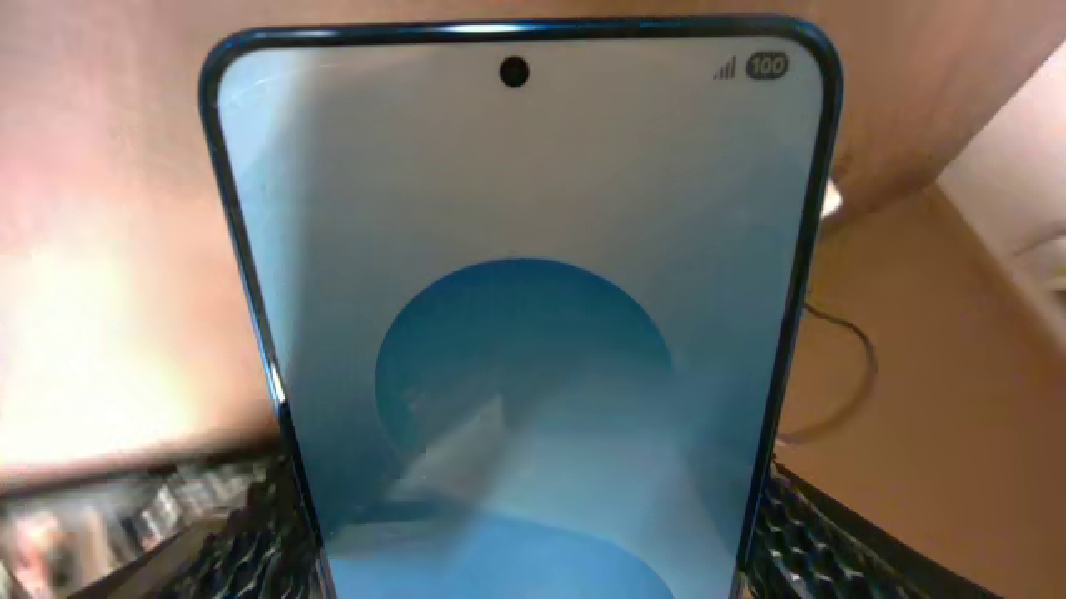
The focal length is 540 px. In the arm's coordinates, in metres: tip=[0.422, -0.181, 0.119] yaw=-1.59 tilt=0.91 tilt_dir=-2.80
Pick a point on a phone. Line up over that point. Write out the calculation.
Phone: at (523, 190)
Where the gripper would land: (528, 491)
Gap right in the picture ≈ 0.015 m
Gap up in the picture ≈ 0.038 m
Picture right, in the arm's axes = (cos(yaw), sin(yaw)) = (cos(-1.59), sin(-1.59)) = (-0.019, -1.000)
Picture up, in the arm's axes = (-sin(yaw), cos(yaw)) = (1.000, -0.019)
Move = gap right * picture right + gap up * picture up = 0.015 * (-0.019, -1.000) + 0.038 * (1.000, -0.019) = (0.038, -0.016) m
New position = tip + move = (0.422, -0.181) + (0.038, -0.016) = (0.460, -0.197) m
Length of the move = sqrt(0.038^2 + (-0.016)^2) = 0.041 m
Lined up before moving (within 0.02 m)? 0.041 >= 0.02, so no
